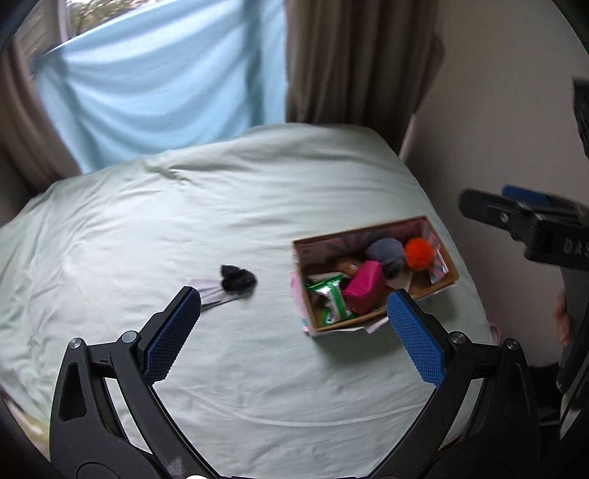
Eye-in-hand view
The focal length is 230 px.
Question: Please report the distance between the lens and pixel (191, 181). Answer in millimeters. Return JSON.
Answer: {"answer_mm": 650}

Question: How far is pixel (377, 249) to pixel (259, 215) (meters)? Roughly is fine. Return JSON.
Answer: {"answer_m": 0.30}

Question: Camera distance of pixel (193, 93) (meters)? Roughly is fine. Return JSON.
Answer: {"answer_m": 0.78}

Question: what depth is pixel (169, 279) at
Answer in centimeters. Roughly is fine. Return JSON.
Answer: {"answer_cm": 48}

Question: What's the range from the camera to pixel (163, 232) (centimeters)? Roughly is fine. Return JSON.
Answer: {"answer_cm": 55}

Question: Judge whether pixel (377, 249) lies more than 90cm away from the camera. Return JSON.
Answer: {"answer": false}

